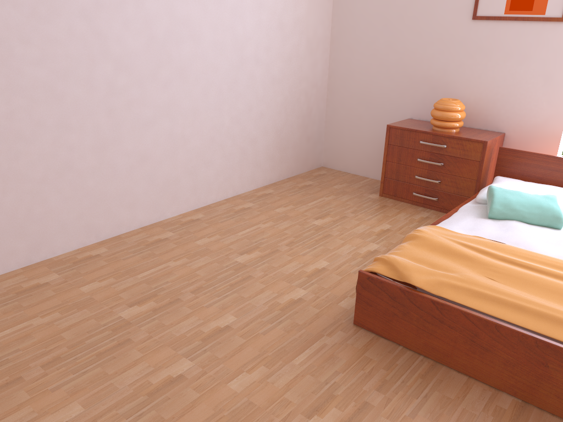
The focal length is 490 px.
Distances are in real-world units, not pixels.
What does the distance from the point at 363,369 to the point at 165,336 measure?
0.91 metres

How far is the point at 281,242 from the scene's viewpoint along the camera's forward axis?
129 inches

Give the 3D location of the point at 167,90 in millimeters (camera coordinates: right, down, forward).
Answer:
(-773, -817, 3302)

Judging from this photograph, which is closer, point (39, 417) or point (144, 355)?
point (39, 417)

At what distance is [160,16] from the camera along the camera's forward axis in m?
3.12

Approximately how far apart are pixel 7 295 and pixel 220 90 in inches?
79.1

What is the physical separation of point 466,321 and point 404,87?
108 inches

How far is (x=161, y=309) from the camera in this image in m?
2.47

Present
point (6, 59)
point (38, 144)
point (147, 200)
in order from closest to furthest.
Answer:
point (6, 59)
point (38, 144)
point (147, 200)

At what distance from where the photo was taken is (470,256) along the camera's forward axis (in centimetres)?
237

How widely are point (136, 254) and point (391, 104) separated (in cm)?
261

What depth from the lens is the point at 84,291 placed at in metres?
2.61

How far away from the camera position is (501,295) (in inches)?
80.8

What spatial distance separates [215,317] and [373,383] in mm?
839

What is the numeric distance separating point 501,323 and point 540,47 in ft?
8.16

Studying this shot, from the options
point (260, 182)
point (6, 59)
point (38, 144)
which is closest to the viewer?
point (6, 59)

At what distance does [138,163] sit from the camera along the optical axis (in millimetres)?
3274

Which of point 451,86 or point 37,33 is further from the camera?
point 451,86

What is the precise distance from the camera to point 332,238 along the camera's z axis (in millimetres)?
3345

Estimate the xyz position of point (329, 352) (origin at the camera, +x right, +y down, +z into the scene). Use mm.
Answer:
(213, 635, 2187)

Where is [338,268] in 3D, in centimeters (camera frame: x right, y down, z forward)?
(35, 35, 294)

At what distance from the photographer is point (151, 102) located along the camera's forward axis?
3.23 m

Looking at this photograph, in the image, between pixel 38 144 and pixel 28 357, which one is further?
pixel 38 144
